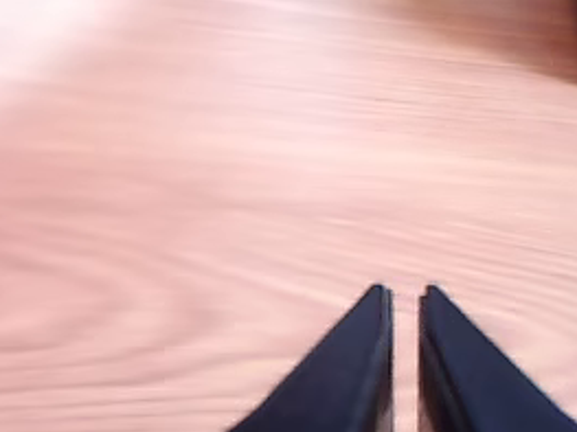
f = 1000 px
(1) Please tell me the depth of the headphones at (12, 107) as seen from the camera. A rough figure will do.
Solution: I don't see any headphones in this image.
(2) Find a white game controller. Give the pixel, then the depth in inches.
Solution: I can't find the white game controller in this picture.
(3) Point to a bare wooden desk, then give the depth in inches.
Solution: (222, 167), 13in
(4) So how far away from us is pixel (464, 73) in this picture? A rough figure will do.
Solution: 14in
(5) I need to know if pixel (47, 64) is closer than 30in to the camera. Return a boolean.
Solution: true
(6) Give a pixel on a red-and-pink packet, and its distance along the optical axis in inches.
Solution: The camera can't see the red-and-pink packet from here.
